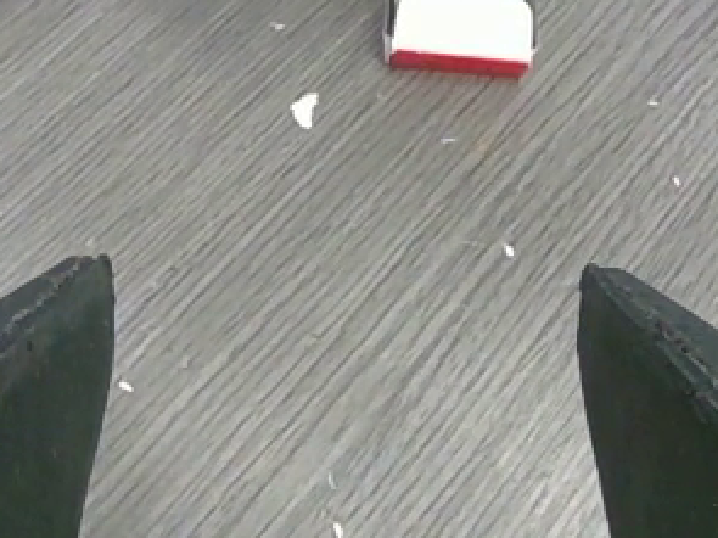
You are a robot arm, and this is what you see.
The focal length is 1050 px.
**Question:** Determine whether pixel 25,54 or pixel 524,522 is closer to the camera.
**Answer:** pixel 524,522

**Question:** I'd like the distance from the camera to pixel 385,59. Use cm.
**Answer:** 27.3 centimetres

**Question:** What depth does the camera see pixel 624,91 at? Use cm.
**Answer:** 27.8 centimetres

**Question:** So how far is pixel 524,522 from pixel 25,54? Use cm.
**Answer:** 16.8 centimetres

